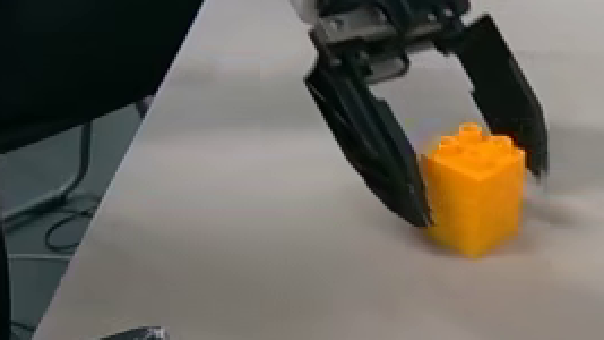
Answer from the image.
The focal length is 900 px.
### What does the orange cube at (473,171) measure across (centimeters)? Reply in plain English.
The true width of the orange cube at (473,171) is 3.7 cm.

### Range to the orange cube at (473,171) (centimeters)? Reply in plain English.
The image puts the orange cube at (473,171) at a depth of 32.4 cm.

